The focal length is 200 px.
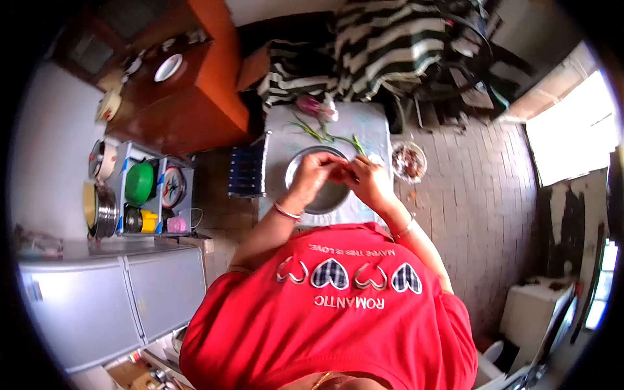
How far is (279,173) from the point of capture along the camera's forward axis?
1.006m

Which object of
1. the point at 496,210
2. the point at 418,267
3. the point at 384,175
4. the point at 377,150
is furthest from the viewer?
the point at 496,210

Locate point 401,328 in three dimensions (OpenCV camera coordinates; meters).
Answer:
(0.097, 0.155, 0.181)

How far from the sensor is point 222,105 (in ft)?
2.840

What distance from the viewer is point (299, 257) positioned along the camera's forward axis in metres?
0.268

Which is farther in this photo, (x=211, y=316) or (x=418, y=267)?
(x=418, y=267)

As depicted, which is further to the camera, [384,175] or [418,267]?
[384,175]

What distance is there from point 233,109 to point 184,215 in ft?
3.420

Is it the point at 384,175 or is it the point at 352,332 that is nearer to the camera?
the point at 352,332

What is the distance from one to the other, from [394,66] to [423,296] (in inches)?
32.18

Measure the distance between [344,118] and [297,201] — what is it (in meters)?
0.809

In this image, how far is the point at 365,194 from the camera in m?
0.359

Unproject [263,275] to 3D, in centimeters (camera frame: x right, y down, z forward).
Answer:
(-7.5, 10.8, 25.2)

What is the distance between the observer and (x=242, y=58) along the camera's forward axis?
1.015m

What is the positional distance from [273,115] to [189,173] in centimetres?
94.6

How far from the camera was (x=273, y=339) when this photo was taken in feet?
0.571

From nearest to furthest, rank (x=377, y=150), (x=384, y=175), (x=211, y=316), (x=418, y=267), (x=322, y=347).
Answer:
(x=322, y=347) < (x=211, y=316) < (x=418, y=267) < (x=384, y=175) < (x=377, y=150)

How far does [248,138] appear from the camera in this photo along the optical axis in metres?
1.151

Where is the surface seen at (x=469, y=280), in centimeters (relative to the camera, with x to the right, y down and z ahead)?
(129.1, 71.8, 122.2)

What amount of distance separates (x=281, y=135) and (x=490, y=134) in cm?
185.0

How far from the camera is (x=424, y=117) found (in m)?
1.316

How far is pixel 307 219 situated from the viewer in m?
0.983

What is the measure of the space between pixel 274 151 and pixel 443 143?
1304mm
